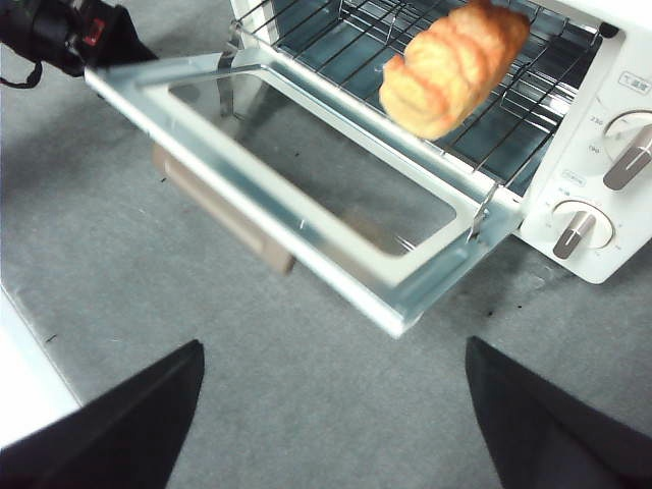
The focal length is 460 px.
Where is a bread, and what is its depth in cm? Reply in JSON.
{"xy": [453, 67], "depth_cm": 29.0}
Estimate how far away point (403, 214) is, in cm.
39.1
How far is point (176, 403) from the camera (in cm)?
10.4
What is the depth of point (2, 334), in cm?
36.3
